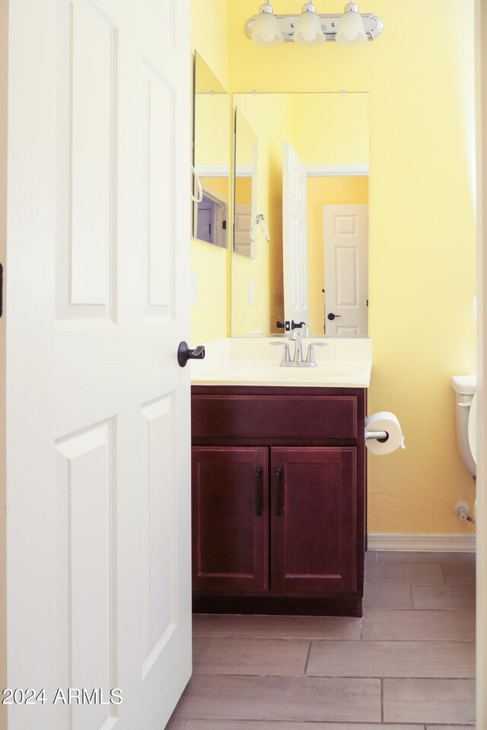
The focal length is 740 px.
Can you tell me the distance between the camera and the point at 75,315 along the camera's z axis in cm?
124

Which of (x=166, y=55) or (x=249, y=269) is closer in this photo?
(x=166, y=55)

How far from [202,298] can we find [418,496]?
4.24 feet

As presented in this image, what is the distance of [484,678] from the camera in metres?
1.33

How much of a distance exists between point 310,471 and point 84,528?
4.13 ft

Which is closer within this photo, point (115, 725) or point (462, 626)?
point (115, 725)

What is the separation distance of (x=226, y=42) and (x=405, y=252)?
1.19 meters

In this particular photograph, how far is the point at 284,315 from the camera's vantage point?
319cm

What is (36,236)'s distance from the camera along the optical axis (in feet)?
3.50

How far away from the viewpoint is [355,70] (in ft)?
10.4

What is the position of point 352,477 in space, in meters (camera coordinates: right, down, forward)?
(0.36, 0.37, 2.41)

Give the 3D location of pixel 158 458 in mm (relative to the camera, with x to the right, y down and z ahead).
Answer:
(-193, 214, 1684)

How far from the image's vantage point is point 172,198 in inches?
70.4

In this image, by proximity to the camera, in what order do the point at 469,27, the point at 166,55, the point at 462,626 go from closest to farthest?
the point at 166,55, the point at 462,626, the point at 469,27

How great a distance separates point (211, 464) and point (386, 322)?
1166mm

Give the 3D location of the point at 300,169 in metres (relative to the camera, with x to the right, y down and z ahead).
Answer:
(0.24, -0.83, 3.16)

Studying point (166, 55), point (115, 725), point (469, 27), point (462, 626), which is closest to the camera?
point (115, 725)

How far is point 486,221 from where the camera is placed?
1298 mm

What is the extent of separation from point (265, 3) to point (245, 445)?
187 centimetres

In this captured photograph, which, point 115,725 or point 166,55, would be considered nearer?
point 115,725

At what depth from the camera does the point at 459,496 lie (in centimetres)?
320

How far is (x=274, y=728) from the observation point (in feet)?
5.85

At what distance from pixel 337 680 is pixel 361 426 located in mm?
784
